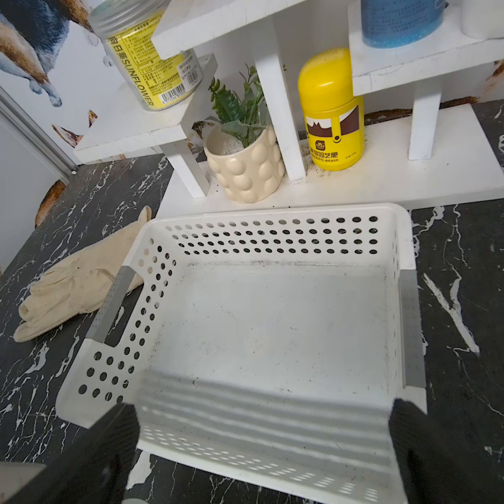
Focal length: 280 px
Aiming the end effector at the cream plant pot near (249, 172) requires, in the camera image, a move up.
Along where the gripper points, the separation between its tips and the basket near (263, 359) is 15.8 cm.
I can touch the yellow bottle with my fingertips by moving 7.2 cm to the right, 8.6 cm up and 29.2 cm forward.
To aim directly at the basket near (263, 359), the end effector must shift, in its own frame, down.
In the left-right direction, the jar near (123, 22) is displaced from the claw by 13.3 cm to the left.
